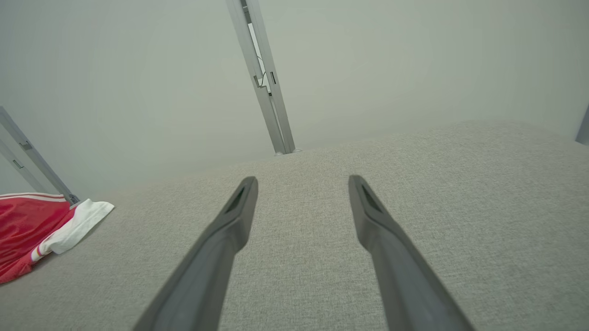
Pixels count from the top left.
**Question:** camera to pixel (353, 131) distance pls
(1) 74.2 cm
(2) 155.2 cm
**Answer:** 1

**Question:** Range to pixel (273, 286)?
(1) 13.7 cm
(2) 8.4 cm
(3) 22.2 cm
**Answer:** 3

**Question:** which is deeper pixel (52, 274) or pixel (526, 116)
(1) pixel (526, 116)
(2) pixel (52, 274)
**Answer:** 1

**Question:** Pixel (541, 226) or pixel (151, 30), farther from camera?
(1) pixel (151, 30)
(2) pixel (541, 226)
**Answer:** 1

